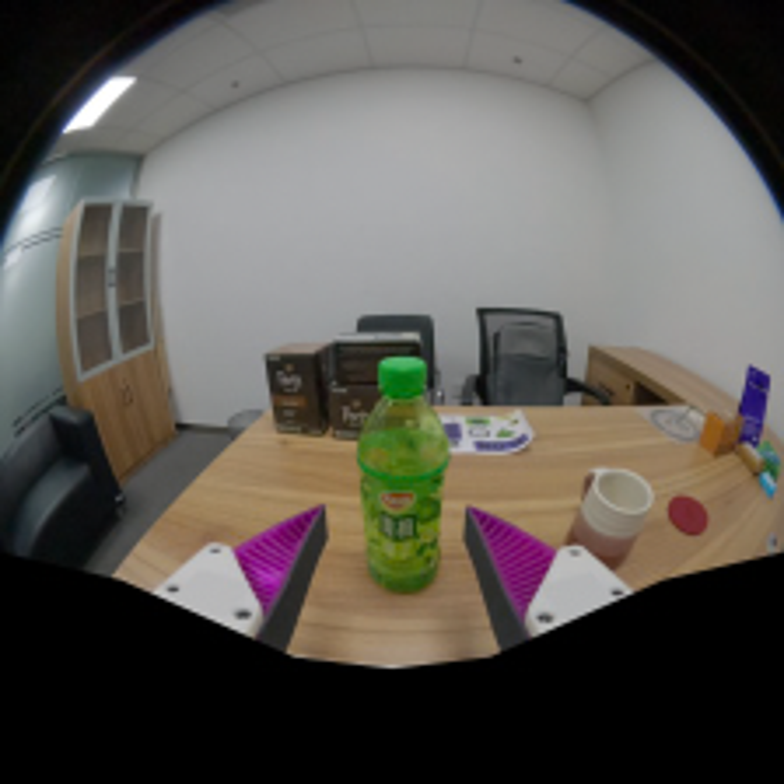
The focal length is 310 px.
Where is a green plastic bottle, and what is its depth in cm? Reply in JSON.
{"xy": [400, 474], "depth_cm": 18.6}
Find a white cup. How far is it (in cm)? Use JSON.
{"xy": [617, 516], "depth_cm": 18.8}
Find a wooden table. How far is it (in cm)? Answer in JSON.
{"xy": [246, 491], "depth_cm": 40.0}
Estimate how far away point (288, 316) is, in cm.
169.3
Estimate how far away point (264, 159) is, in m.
1.371
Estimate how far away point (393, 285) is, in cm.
156.3
